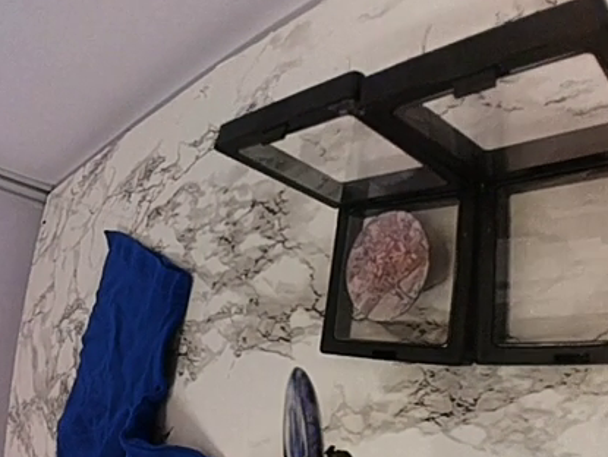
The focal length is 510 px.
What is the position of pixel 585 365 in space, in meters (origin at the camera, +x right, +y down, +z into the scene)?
(0.089, 0.044, 0.140)

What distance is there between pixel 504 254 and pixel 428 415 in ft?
0.216

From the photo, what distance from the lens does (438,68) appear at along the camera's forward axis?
11.5cm

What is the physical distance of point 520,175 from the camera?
165mm

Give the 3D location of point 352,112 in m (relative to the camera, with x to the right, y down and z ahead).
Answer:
(0.014, -0.033, 0.140)

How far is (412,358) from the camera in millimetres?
178

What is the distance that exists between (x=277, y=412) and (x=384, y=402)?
0.065 m

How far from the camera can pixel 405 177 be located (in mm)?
195

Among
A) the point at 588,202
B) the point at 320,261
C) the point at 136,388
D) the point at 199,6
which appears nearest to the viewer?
the point at 588,202

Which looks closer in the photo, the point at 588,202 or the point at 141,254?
the point at 588,202

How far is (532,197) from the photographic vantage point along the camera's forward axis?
0.540 ft

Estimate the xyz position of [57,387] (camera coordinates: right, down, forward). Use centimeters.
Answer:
(-26.4, 17.1, 48.1)

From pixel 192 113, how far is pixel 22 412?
18.76 inches

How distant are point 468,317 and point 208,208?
0.695 feet

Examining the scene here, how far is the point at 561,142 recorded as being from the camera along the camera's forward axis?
0.151 m

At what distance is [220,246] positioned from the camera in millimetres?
311

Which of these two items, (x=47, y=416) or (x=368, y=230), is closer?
(x=368, y=230)

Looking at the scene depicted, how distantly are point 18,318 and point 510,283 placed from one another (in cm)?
81.8

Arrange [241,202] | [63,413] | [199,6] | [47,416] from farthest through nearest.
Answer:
[47,416] → [63,413] → [199,6] → [241,202]

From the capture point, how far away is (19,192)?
0.780 m

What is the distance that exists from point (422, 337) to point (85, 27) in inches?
15.25

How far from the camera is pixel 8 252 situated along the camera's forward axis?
29.85 inches
